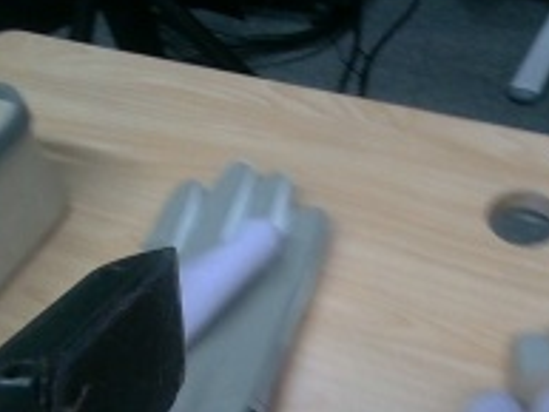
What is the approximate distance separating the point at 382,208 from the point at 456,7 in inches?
58.13

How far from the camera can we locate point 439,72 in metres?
1.51

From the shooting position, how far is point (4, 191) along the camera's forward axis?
0.40 m

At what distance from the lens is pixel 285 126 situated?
1.614ft

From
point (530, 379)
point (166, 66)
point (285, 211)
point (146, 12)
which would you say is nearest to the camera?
point (530, 379)

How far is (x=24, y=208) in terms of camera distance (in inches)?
16.56

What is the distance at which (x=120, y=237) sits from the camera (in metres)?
0.44

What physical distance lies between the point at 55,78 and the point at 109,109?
0.267ft

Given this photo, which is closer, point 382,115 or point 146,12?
point 382,115

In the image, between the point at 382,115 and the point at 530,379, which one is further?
the point at 382,115

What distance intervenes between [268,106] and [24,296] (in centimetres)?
22.9

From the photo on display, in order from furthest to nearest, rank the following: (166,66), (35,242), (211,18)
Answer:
1. (211,18)
2. (166,66)
3. (35,242)

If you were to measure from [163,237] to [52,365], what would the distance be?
348mm

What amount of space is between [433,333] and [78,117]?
1.160 ft

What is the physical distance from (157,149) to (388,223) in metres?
0.20

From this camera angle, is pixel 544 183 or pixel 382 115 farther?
pixel 382 115

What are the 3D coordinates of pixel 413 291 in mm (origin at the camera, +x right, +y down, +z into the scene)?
(83, 51, 359)

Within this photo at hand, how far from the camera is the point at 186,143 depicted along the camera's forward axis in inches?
19.58

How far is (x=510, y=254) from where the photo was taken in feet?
1.19

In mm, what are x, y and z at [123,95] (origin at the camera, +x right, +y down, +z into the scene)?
(-124, -93, 559)

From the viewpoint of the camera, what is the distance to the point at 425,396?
12.21 inches

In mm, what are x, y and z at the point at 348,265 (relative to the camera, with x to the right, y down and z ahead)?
(47, 37, 383)

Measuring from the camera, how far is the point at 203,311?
337 mm
